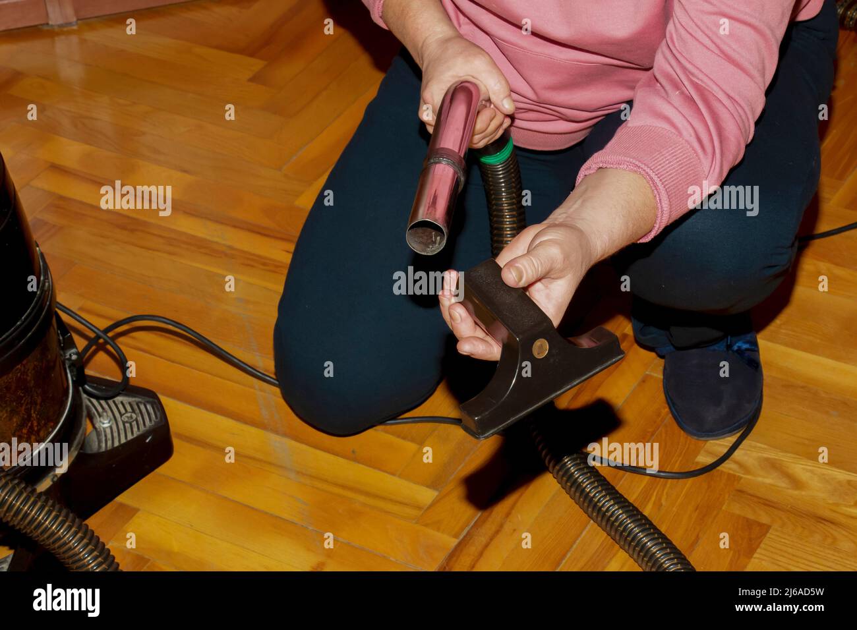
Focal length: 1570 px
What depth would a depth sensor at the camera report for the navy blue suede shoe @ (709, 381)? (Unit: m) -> 1.74 m.
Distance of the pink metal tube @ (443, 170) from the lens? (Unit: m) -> 1.35 m.
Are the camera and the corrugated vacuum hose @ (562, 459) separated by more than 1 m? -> Yes.
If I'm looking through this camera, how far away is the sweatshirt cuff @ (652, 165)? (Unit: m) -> 1.42 m.
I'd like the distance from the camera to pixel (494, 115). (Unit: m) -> 1.46 m.
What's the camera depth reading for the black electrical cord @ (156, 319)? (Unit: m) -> 1.82 m.
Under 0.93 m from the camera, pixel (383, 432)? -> No.
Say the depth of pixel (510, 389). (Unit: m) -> 1.29 m.
